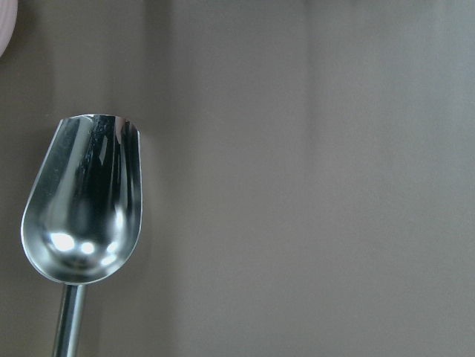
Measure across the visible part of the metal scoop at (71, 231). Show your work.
True span ≈ 9.7 cm
Edges: (23, 214), (131, 252)
Span in pixels = √((131 − 23)² + (252 − 214)²) = 114 px
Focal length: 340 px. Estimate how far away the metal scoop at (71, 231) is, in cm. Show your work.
Distance from the camera = focal length × true span ÷ span in pixels = 340 × 9.7 ÷ 114 = 28.9 cm
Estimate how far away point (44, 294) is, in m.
0.329
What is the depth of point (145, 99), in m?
0.324
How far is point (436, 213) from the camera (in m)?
0.337
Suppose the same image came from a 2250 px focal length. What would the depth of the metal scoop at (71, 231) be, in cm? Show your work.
Distance from the camera = focal length × true span ÷ span in pixels = 2250 × 9.7 ÷ 114 = 191.4 cm
